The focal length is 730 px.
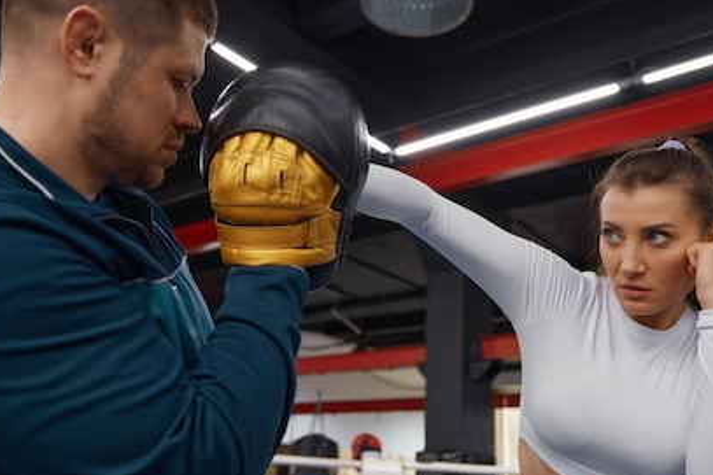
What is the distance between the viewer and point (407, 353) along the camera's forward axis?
310 inches

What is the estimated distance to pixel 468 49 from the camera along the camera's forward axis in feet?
16.3

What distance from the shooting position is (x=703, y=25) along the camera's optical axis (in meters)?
4.07

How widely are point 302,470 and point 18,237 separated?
867cm

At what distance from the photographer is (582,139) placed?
14.9 ft

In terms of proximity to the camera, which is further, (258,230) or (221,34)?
(221,34)

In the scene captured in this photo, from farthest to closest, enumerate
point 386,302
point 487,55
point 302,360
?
point 386,302, point 302,360, point 487,55

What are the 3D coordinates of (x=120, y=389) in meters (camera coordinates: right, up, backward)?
(-0.19, -0.12, -0.58)

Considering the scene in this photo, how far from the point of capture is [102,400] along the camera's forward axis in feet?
1.88

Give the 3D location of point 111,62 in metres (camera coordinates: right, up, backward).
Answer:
(-0.24, 0.17, -0.74)

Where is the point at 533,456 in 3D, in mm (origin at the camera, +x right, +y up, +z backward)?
(360, -445, -1468)

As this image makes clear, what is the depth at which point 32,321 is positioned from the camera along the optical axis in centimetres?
58

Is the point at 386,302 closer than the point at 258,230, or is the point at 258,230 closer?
the point at 258,230

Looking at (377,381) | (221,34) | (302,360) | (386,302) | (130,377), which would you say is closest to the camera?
(130,377)

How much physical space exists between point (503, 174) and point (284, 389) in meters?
4.41

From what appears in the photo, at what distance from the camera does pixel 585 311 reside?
4.86 feet

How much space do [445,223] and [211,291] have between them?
290 inches

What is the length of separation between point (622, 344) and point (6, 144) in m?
1.15

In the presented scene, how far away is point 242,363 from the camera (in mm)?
635

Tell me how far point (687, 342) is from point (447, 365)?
4.95 m

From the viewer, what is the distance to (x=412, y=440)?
541 inches

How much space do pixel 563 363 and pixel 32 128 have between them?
3.43ft
